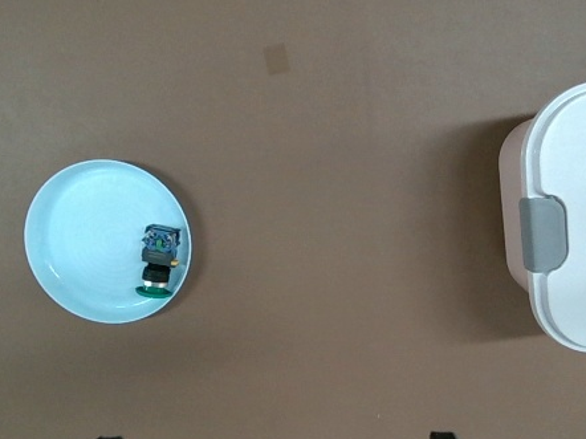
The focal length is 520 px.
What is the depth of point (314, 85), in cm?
55.9
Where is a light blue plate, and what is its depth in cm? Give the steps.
Position in the image: (89, 216)
Edges: (25, 242), (190, 242)
Apparent size = 190 - 25 = 165 px
True size ≈ 18.4 cm
Distance from the camera = focal length * true size / apparent size = 520 * 18.4 / 165 = 58.0 cm
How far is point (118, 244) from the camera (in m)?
0.589
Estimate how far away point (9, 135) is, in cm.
56.7
